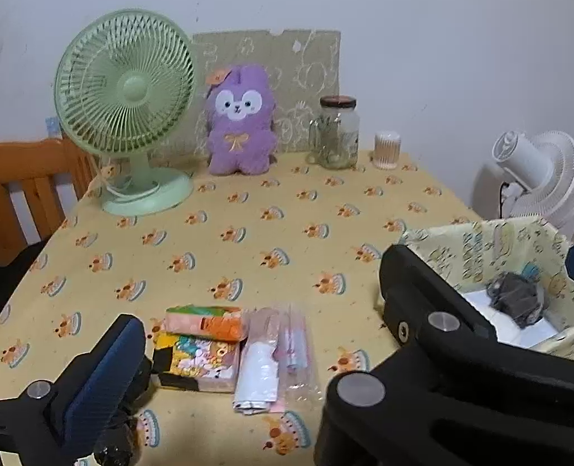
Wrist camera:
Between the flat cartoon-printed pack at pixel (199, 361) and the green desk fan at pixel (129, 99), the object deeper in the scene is the green desk fan.
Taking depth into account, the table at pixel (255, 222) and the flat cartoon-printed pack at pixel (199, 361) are 27.3 centimeters apart.
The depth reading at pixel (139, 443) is 21.8 centimeters.
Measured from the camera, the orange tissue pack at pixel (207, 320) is 27.8 centimeters away.
